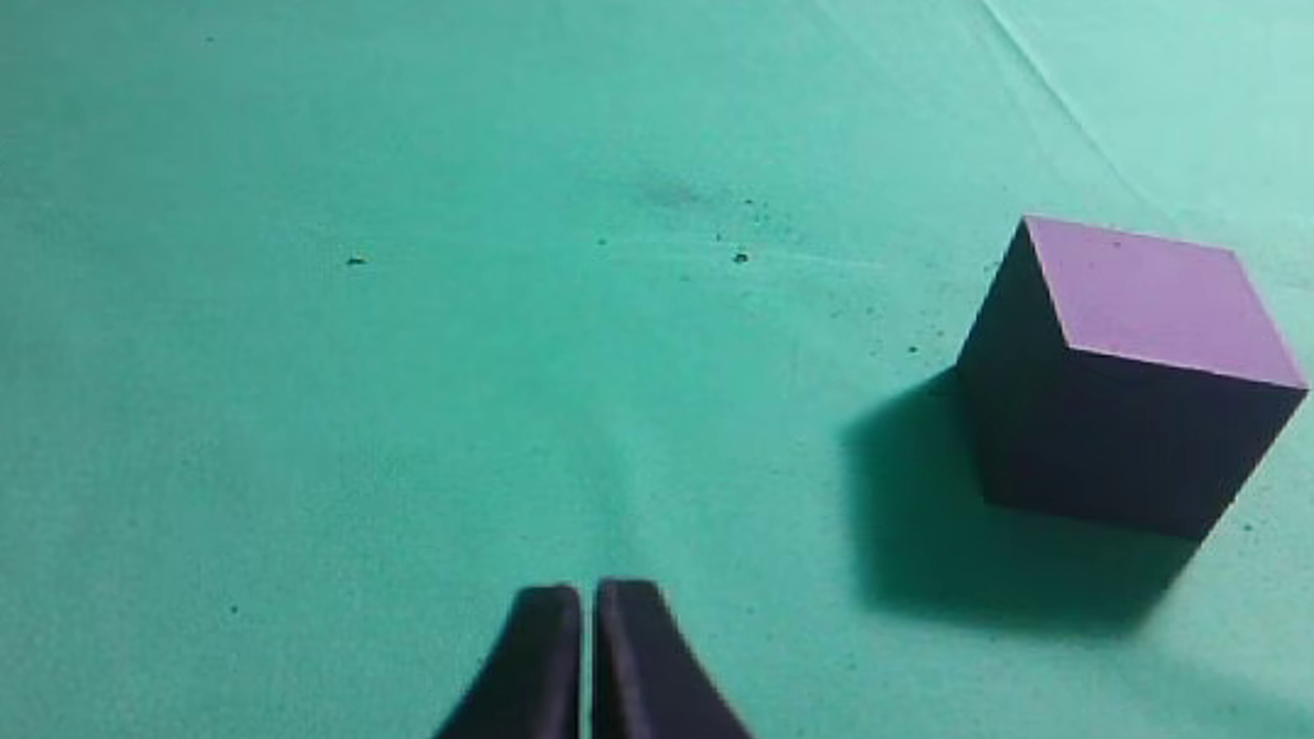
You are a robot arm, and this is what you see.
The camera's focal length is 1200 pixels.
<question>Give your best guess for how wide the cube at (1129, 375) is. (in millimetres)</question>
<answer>Just about 91 mm.</answer>
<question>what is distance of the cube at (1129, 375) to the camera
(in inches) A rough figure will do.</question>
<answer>12 in, roughly.</answer>
